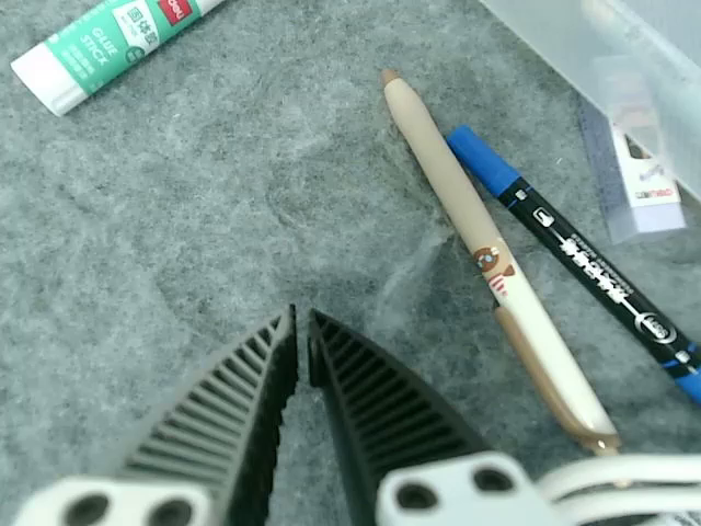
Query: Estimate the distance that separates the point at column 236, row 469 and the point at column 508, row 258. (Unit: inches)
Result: The vector from the point at column 236, row 469 to the point at column 508, row 258 has a length of 4.3 in.
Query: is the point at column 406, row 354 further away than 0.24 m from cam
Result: no
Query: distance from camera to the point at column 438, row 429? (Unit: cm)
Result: From the lens, the point at column 438, row 429 is about 9.1 cm away.
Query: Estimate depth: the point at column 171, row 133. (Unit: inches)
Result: The point at column 171, row 133 lies at roughly 7.2 in from the camera.
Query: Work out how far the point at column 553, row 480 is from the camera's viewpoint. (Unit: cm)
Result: Measured from the camera, the point at column 553, row 480 is 13.8 cm away.
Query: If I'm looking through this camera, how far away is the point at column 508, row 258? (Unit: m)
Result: The point at column 508, row 258 appears at a camera distance of 0.156 m.
